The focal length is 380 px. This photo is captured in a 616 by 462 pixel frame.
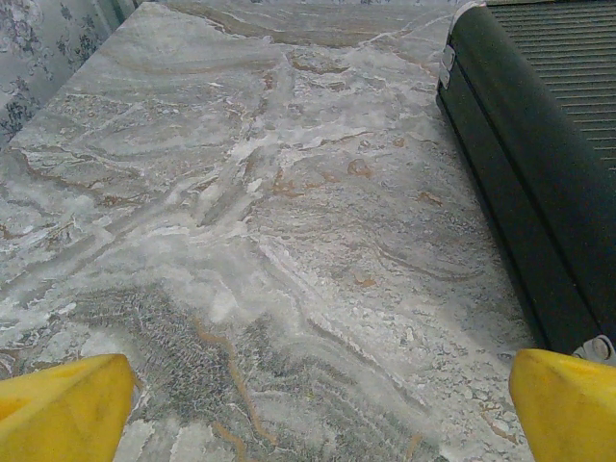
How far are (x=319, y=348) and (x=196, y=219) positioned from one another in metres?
0.094

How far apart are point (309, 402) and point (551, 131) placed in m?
0.131

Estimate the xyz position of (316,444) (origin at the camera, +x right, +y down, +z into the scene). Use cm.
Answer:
(0.4, 7.5, 13.3)

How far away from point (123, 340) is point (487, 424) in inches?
5.77

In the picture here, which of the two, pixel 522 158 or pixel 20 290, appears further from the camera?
pixel 20 290

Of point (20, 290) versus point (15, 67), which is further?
point (15, 67)

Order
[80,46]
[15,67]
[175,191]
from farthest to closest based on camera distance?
1. [80,46]
2. [15,67]
3. [175,191]

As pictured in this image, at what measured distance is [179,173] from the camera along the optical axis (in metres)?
0.220

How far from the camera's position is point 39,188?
8.54 inches

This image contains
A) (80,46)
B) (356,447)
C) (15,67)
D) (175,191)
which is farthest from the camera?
(80,46)

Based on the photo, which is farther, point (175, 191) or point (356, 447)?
point (175, 191)

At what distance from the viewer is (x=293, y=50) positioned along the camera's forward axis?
306mm

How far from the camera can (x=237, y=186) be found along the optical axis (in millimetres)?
212

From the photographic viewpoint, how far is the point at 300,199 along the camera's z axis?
204 millimetres

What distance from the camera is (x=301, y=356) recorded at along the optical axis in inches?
5.99

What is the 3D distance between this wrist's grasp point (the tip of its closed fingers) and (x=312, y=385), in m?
0.058

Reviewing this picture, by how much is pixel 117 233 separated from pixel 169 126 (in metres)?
0.089

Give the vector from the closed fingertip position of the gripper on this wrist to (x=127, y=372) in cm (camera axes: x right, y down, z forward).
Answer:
(-4.6, 0.1, 0.0)

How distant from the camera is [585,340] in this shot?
0.387ft

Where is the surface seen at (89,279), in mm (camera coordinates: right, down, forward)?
(-102, 23, 178)

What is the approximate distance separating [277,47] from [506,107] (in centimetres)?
21.7

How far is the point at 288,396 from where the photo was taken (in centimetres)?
14.3

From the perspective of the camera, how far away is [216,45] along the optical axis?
1.039 ft

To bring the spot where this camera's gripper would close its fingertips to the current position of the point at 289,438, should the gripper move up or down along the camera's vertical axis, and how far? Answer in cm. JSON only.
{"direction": "down", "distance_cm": 4.0}

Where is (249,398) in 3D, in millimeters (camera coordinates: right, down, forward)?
(-21, 64, 143)

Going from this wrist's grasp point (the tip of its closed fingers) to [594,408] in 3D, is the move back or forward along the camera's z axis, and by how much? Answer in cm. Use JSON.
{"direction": "back", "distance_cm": 2.7}

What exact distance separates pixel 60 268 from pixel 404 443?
0.172 metres
